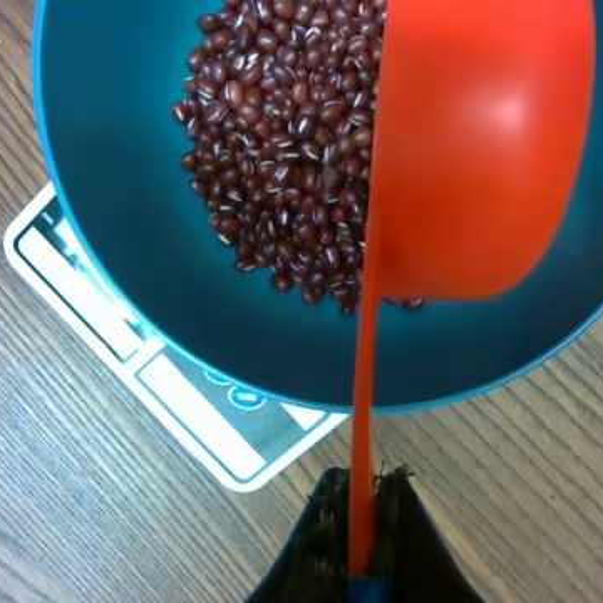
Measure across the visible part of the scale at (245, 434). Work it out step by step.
Actual size ≈ 15.2 cm
Opposite edges: (7, 232), (295, 458)
Apparent size = √((295 - 7)² + (458 - 232)²) = 366 px
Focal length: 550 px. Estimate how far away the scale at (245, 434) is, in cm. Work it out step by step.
Depth = focal length × actual size / apparent size = 550 × 15.2 / 366 = 22.8 cm
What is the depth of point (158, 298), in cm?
14.9
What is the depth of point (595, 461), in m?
0.25
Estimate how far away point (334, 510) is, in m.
0.08
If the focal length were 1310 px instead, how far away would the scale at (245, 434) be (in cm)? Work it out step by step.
Depth = focal length × actual size / apparent size = 1310 × 15.2 / 366 = 54.4 cm
